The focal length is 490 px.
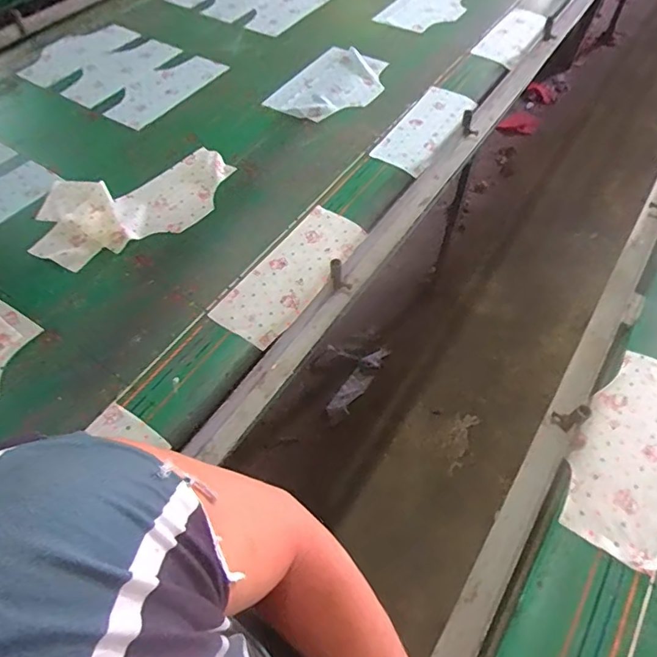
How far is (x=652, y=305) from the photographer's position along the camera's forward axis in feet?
2.779

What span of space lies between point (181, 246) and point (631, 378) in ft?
2.679

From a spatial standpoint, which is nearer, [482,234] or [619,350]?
[619,350]

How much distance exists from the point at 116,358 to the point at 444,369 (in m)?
1.326

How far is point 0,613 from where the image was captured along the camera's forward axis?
0.594ft

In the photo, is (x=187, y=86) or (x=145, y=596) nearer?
(x=145, y=596)

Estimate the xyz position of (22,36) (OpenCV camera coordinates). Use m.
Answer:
(-0.934, -0.893, 1.488)

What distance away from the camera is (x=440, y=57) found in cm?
135.0

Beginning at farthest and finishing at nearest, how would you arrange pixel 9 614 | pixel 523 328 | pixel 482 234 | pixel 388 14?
pixel 482 234
pixel 523 328
pixel 388 14
pixel 9 614

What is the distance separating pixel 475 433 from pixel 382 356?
42.8 centimetres

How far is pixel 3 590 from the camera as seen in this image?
0.608 ft

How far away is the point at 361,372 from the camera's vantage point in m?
1.812

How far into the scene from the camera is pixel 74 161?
1167 millimetres

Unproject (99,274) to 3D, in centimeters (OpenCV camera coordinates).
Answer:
(-42.4, -10.0, 90.1)

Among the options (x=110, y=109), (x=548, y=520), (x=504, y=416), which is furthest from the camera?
(x=504, y=416)

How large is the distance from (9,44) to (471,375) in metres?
1.889

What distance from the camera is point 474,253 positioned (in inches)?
85.72

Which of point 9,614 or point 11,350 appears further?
point 11,350

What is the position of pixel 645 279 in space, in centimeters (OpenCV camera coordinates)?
(57.7, -8.9, 88.7)

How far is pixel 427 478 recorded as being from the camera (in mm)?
1623

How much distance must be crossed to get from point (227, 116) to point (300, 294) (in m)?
0.620

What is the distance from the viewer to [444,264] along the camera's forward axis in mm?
2081

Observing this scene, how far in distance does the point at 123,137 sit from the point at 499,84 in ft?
3.091
